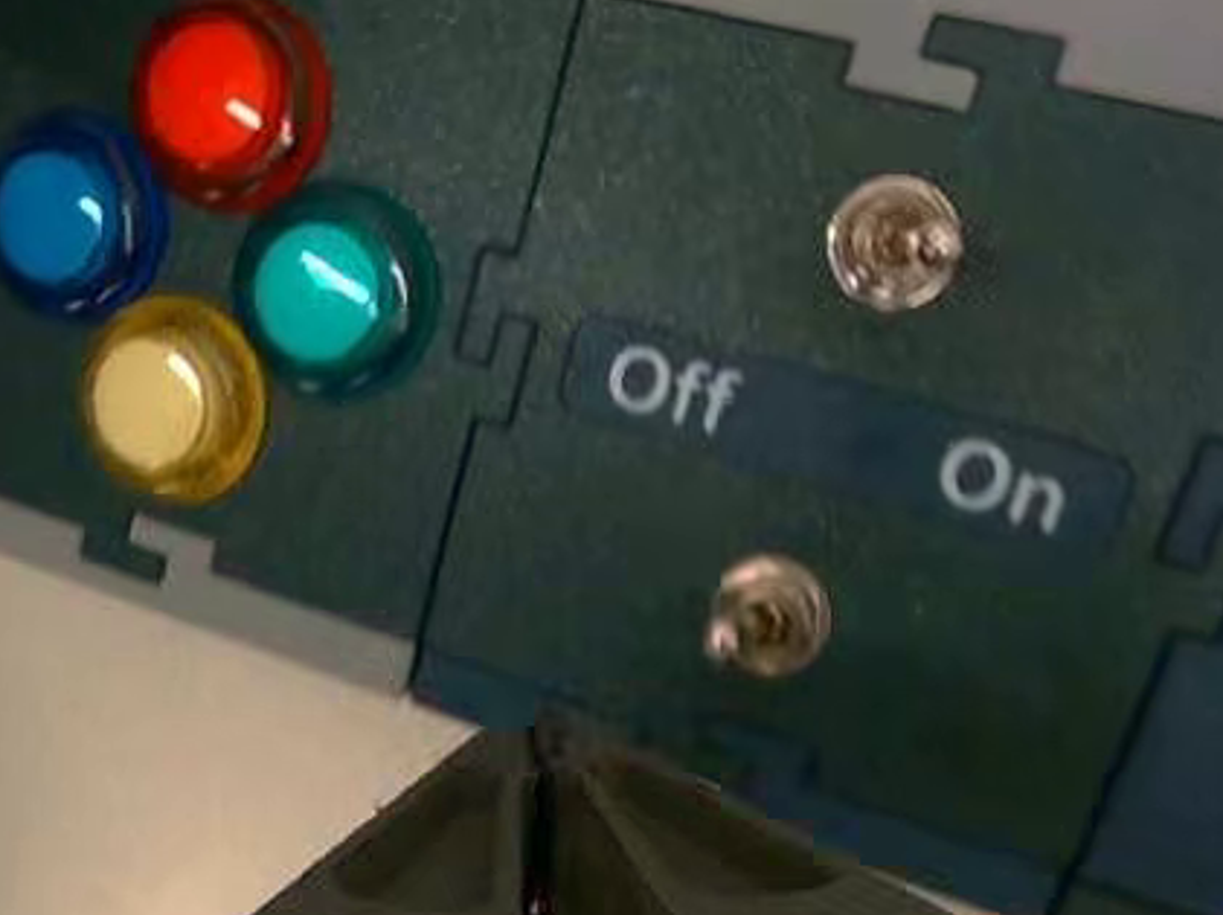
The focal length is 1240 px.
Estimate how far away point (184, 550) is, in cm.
20.5
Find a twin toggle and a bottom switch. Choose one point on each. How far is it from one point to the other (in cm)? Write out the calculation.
Twin toggle: pixel (896, 239), depth ≈ 16.4 cm
Bottom switch: pixel (768, 617), depth ≈ 17.8 cm
Offset in the image plane ≈ 5.3 cm
Depth offset = 17.8 - 16.4 = 1.4 cm
Distance = √(offset in the image plane² + depth offset²) = √(5.3² + 1.4²) = 5.5 cm
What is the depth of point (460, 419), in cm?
18.7
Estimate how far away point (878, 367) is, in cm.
16.8
